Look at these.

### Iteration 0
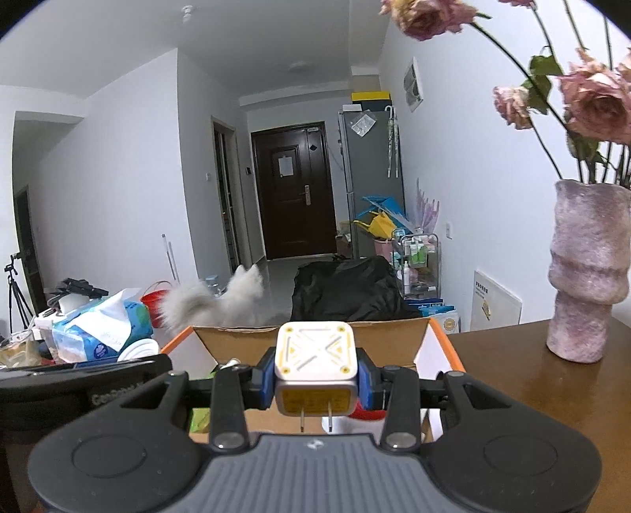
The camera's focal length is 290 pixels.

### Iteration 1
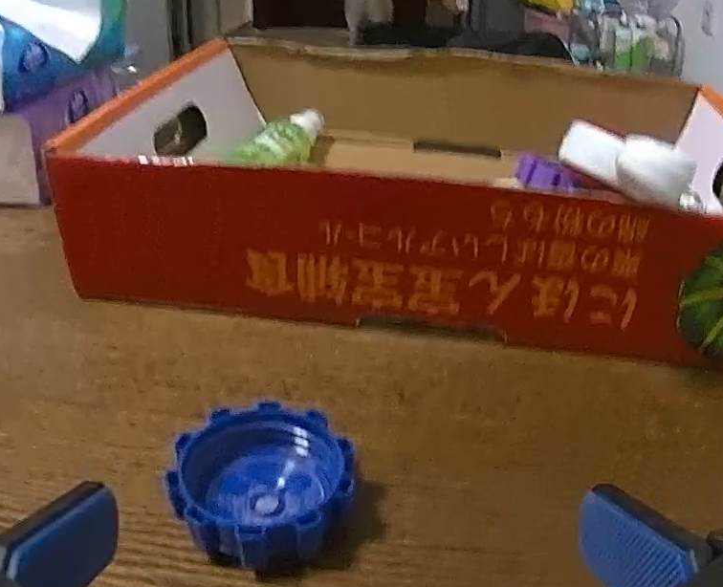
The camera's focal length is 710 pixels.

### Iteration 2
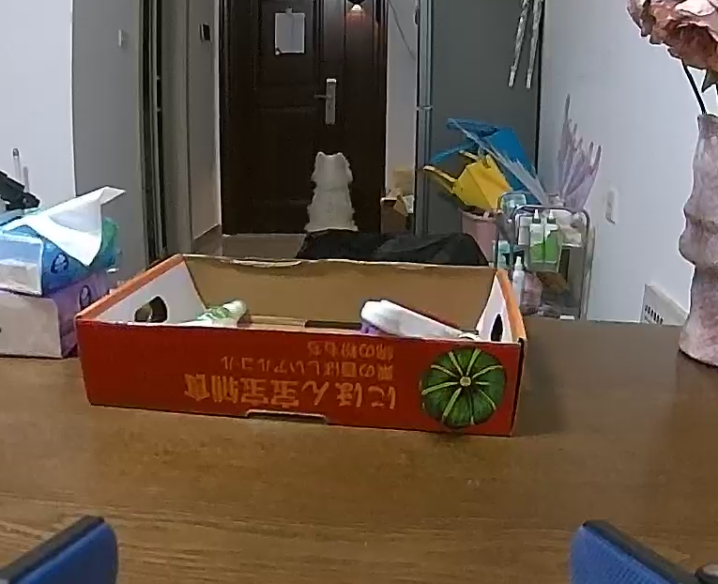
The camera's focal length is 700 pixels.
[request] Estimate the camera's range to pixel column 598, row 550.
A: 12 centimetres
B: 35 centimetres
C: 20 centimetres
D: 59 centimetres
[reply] A
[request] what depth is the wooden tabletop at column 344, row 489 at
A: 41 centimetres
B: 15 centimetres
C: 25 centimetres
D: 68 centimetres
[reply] A
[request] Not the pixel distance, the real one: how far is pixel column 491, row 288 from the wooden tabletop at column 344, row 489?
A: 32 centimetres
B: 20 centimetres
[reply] A
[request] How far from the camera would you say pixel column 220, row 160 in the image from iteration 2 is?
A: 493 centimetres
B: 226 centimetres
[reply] A
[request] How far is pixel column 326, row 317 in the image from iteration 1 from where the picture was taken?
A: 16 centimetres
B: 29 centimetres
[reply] B
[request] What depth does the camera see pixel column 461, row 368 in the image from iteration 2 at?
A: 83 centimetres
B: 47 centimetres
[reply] B
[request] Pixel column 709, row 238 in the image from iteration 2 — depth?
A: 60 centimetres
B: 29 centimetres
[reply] A
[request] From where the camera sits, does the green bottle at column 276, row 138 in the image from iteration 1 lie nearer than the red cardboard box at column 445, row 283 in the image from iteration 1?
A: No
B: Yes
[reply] A
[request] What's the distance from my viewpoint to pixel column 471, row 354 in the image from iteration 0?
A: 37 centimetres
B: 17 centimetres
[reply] A
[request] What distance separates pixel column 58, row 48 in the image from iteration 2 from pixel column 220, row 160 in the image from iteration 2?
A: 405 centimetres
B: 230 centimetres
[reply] B
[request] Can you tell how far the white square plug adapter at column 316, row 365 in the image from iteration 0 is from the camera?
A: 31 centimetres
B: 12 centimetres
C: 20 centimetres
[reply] B
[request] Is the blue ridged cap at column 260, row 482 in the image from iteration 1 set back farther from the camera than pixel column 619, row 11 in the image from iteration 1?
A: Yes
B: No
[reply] B
